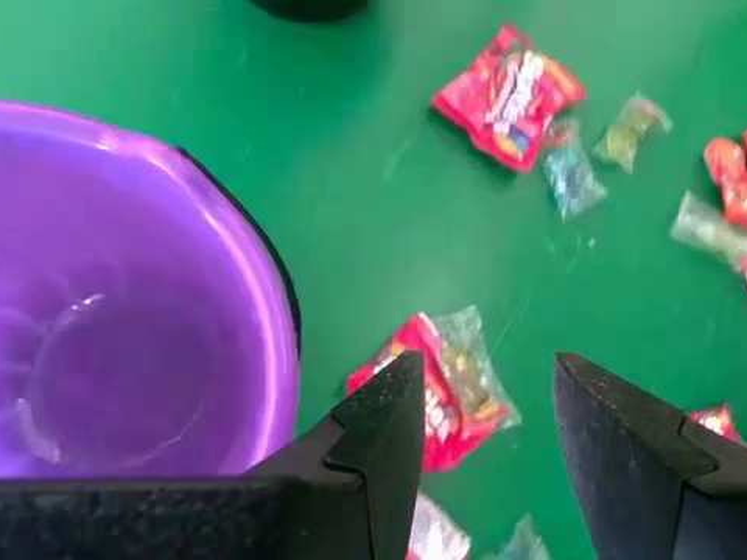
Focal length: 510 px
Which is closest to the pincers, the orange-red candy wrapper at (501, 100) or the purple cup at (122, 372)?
the purple cup
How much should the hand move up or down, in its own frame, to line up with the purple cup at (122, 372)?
down 7.3 cm
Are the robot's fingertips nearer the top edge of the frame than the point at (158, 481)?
yes
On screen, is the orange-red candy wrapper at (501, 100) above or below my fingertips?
above
